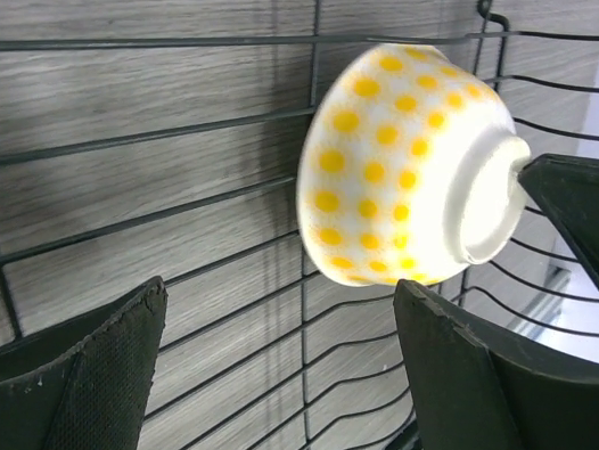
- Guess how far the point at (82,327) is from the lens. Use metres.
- 0.098m
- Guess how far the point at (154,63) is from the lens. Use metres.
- 0.151m
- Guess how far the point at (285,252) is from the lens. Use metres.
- 0.225m
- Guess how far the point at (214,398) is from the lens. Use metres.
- 0.221m
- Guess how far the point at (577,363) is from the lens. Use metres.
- 0.076m
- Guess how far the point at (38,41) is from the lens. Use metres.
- 0.126m
